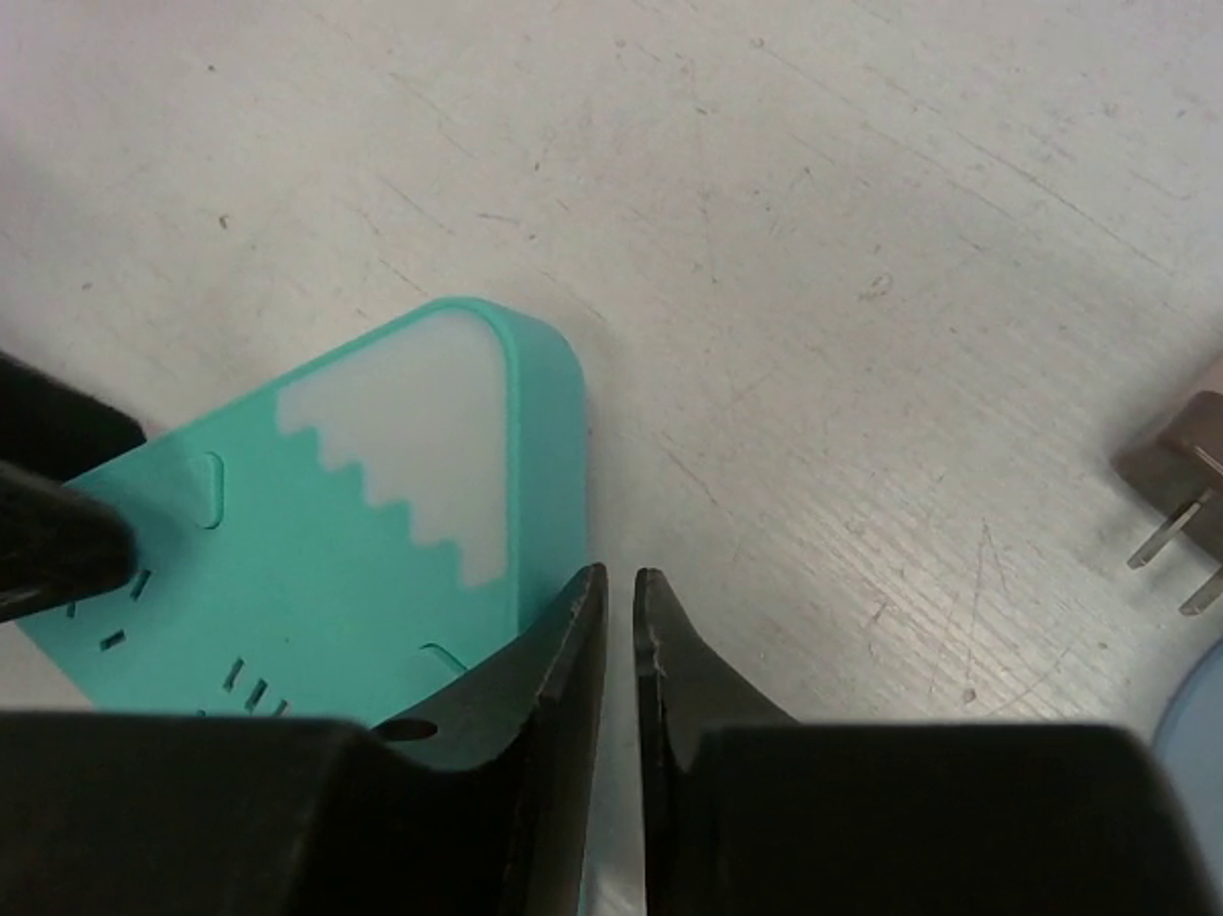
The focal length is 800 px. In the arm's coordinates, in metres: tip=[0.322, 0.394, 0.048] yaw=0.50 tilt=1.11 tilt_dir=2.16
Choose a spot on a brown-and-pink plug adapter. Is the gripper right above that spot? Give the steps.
Brown-and-pink plug adapter: pixel (1217, 463)
Spot straight below the gripper: (645, 601)
Error right in the image ~ 0.106 m
Error up in the image ~ 0.021 m
Image right, in the arm's axes = (cos(yaw), sin(yaw)) = (cos(0.50), sin(0.50)) = (0.878, 0.479)
Image up, in the arm's axes = (-sin(yaw), cos(yaw)) = (-0.479, 0.878)
Move = error right * image right + error up * image up = 0.106 * (0.878, 0.479) + 0.021 * (-0.479, 0.878) = (0.083, 0.069) m
New position = tip + move = (0.322, 0.394) + (0.083, 0.069) = (0.405, 0.463) m
Length of the move = sqrt(0.083**2 + 0.069**2) = 0.108 m
Lined up (within 0.02 m)? 0.108 >= 0.02, so no
